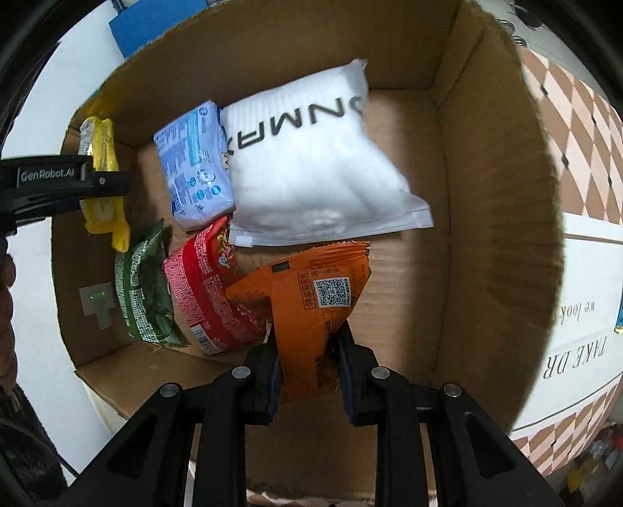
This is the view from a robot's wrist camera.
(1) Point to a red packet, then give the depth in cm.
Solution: (x=206, y=289), 15.3 centimetres
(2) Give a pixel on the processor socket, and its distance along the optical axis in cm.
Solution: No processor socket in view, so I can't say.
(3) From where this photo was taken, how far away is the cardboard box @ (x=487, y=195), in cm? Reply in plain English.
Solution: Estimated at 9.6 centimetres.
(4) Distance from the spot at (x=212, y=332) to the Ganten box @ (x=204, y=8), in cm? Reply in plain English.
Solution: I'd need a view that shows the Ganten box, and this one doesn't.
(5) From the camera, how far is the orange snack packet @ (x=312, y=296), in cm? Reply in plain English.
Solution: Its depth is about 10.3 centimetres.
